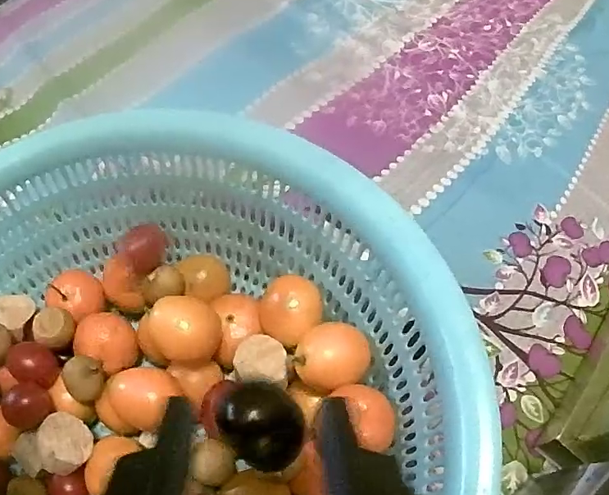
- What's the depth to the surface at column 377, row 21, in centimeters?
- The depth is 44.6 centimeters.
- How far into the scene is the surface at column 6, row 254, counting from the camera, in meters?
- Approximately 0.283 meters.
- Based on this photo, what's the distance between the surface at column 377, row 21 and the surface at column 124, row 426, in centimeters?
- Approximately 40.6 centimeters.
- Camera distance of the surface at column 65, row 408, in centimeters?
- It's roughly 25.2 centimeters from the lens.
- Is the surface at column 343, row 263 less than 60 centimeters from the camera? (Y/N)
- Y
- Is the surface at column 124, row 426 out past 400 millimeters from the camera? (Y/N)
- N
